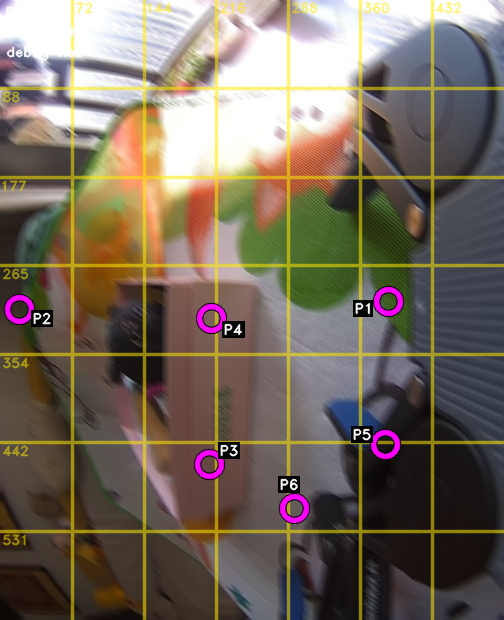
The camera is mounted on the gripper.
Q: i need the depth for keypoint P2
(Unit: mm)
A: 963 millimeters
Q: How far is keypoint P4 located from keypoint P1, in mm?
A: 112 millimeters
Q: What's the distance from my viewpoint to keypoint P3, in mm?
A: 198 millimeters
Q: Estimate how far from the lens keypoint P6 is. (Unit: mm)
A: 181 millimeters
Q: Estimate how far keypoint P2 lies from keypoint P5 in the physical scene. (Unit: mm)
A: 1438 millimeters
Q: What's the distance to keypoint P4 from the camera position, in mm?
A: 191 millimeters
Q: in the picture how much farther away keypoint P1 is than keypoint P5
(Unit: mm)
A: 69 millimeters
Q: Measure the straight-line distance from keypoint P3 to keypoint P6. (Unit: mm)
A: 75 millimeters
